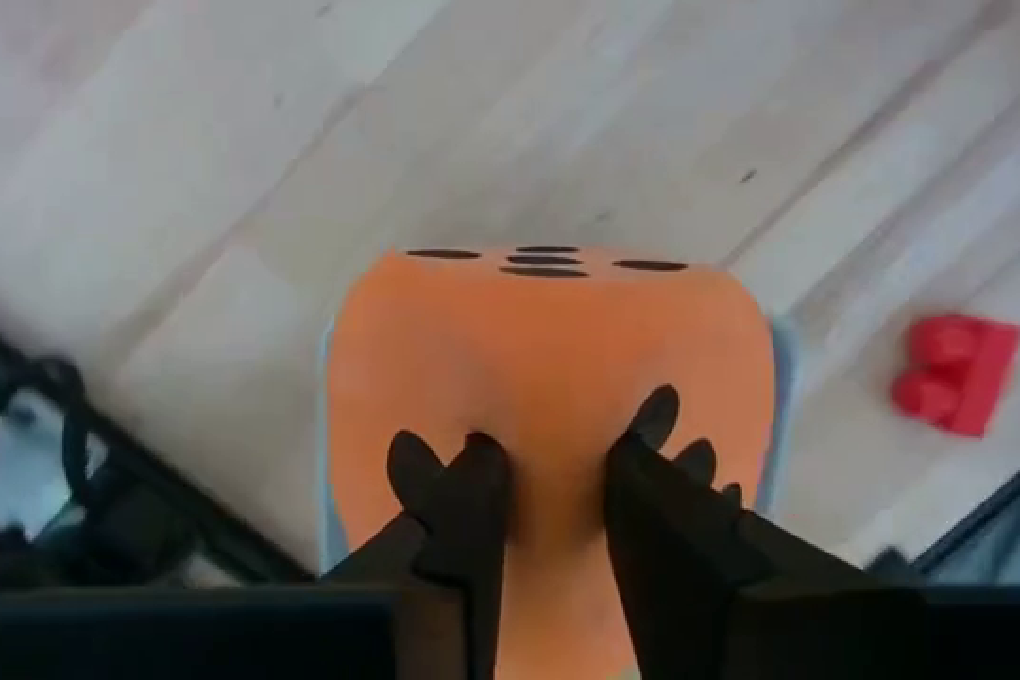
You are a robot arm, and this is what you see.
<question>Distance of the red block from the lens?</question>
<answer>32.8 centimetres.</answer>
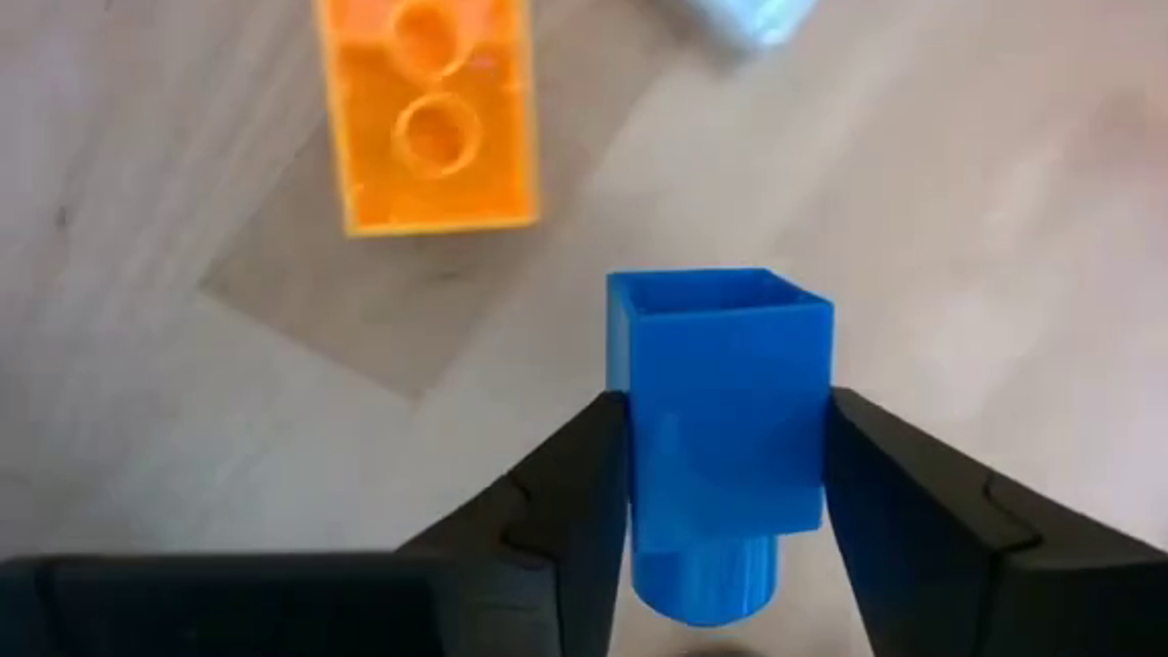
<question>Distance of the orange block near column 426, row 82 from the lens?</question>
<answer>10.6 centimetres.</answer>
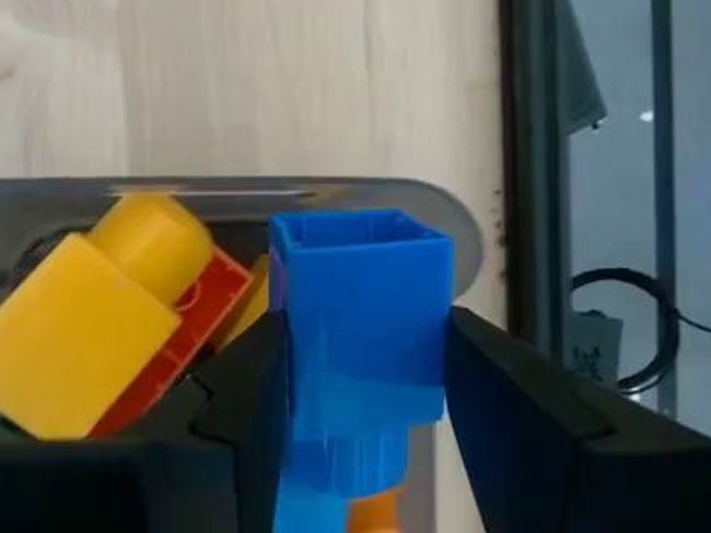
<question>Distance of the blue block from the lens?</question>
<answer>9.5 centimetres.</answer>
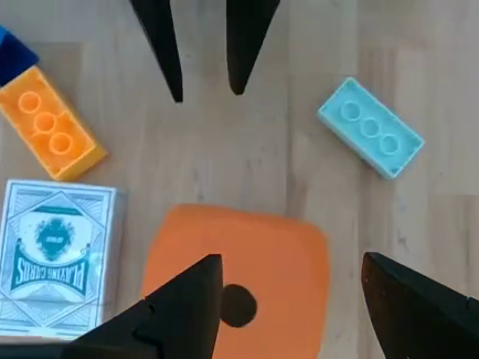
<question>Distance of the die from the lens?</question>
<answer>14.7 centimetres.</answer>
